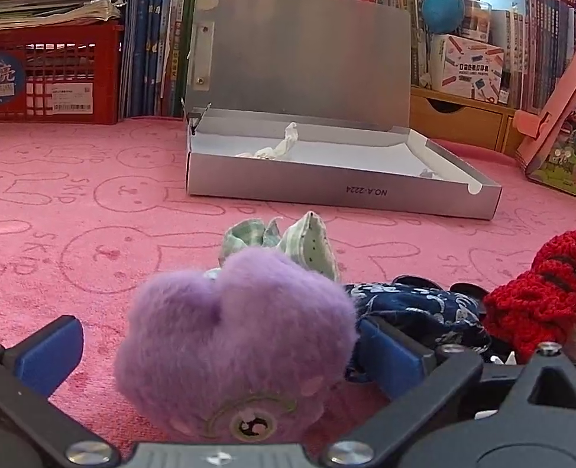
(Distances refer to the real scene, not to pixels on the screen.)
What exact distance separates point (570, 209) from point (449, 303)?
45.5 centimetres

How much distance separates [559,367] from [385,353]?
53 mm

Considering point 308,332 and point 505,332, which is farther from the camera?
point 505,332

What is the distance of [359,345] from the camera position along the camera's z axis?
0.141 meters

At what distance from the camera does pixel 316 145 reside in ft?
1.825

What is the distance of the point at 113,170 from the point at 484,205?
1.149ft

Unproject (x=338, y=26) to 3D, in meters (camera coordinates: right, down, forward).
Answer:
(0.080, -0.293, 0.581)

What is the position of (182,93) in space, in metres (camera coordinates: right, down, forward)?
(-0.144, -0.197, 0.585)

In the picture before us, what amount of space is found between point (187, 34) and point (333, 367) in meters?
0.550

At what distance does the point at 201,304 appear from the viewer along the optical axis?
0.430ft

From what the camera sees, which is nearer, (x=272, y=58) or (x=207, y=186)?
(x=207, y=186)

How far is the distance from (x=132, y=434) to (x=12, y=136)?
1.502 ft

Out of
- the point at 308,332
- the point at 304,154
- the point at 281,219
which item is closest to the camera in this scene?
the point at 308,332

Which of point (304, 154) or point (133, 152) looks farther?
point (304, 154)

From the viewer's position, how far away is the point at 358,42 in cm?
58.8

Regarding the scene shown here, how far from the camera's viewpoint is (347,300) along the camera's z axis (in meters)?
0.136

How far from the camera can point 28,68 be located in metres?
0.496

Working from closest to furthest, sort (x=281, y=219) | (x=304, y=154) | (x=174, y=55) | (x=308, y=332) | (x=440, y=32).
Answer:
1. (x=308, y=332)
2. (x=281, y=219)
3. (x=304, y=154)
4. (x=174, y=55)
5. (x=440, y=32)

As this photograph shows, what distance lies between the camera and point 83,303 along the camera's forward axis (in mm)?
203

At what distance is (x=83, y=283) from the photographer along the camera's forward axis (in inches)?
8.55

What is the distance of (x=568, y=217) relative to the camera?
1.555ft

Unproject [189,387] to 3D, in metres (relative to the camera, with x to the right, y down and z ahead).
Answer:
(-0.029, 0.047, 0.126)

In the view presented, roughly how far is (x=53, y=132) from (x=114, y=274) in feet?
1.155
